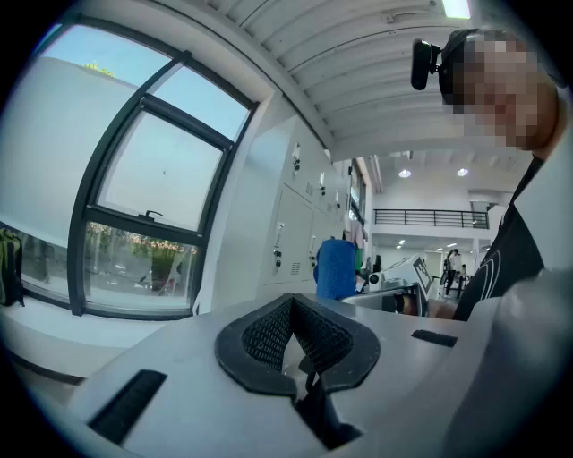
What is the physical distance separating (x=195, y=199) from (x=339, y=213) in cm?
115.1

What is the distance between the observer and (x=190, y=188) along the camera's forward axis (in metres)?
0.87

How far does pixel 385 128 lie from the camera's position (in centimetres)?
131.9

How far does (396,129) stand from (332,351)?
2282 millimetres

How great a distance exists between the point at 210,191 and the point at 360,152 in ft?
6.34

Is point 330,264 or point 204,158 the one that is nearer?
point 330,264

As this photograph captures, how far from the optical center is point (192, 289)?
0.95 metres

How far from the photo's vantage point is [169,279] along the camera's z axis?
83.8cm

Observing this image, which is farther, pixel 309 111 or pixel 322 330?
pixel 309 111

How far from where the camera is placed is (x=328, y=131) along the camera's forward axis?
5.424 ft

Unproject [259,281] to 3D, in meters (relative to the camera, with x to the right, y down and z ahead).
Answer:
(-0.120, 0.205, 0.501)

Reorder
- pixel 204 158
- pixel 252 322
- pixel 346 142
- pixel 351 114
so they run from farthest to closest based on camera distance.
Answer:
pixel 346 142 > pixel 351 114 > pixel 204 158 > pixel 252 322

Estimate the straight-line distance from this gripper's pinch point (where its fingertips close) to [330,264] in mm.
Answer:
47

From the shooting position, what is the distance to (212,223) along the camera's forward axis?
0.96 m

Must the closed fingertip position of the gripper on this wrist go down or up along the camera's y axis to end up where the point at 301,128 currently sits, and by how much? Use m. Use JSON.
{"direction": "up", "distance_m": 0.633}

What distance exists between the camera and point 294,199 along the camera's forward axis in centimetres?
63.7

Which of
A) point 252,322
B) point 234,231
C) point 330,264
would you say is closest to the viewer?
point 252,322

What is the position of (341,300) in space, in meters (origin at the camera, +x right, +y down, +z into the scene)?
(0.052, 0.072, 0.122)

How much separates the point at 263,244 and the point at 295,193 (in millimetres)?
291

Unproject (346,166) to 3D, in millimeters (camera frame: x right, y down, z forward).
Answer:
(1329, -1476, 2912)

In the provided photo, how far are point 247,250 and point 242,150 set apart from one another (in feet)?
2.77

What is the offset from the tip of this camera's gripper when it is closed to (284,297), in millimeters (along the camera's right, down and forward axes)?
(-12, 0, -12)

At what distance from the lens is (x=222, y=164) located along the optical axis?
3.271 feet

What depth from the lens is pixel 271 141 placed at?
0.71 meters

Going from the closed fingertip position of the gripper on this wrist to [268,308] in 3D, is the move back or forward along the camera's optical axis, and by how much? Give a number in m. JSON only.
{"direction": "back", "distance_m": 0.028}

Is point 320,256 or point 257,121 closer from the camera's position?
point 320,256

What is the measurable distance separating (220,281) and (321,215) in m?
0.73
